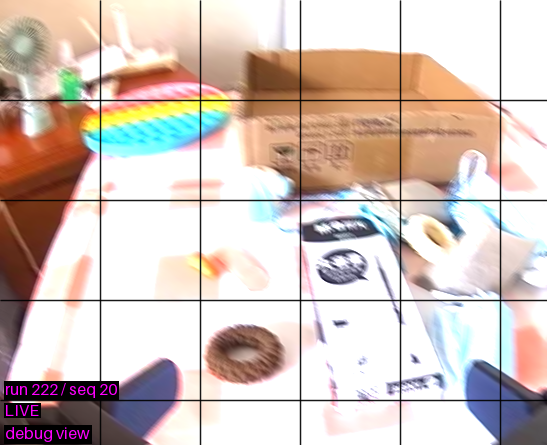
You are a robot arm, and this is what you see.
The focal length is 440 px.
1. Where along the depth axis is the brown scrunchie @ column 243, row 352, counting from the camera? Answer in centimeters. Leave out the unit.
26.8
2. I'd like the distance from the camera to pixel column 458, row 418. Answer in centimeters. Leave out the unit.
21.8
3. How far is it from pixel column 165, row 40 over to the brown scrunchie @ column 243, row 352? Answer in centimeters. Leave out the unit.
97.5
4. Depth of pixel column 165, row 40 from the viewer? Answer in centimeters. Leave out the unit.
102.9
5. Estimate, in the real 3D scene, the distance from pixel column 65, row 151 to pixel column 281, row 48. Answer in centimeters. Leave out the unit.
73.9
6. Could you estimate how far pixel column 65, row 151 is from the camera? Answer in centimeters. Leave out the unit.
64.1
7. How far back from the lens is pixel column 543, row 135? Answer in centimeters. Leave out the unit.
53.9
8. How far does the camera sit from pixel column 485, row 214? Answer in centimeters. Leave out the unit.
30.9
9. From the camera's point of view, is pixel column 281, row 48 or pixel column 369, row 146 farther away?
pixel column 281, row 48
